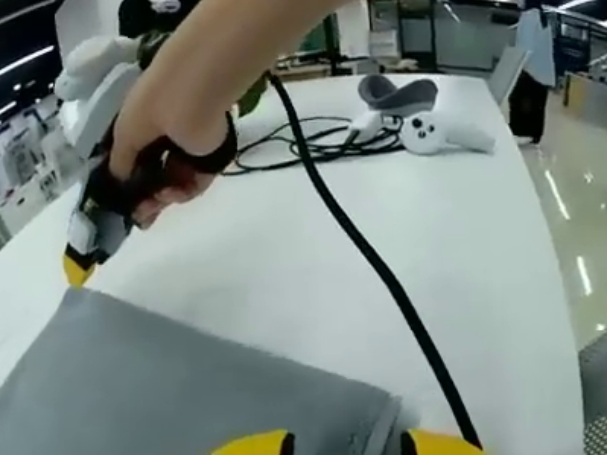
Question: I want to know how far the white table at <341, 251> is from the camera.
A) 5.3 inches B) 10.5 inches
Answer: B

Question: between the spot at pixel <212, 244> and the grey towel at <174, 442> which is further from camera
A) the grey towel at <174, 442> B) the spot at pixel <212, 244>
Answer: B

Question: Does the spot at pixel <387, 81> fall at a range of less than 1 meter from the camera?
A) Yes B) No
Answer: A

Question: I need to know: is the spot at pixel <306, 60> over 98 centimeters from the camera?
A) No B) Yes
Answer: B

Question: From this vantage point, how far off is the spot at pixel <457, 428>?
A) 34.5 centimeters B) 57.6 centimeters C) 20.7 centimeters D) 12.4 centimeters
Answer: D

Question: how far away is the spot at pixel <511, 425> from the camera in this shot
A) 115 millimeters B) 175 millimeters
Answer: A

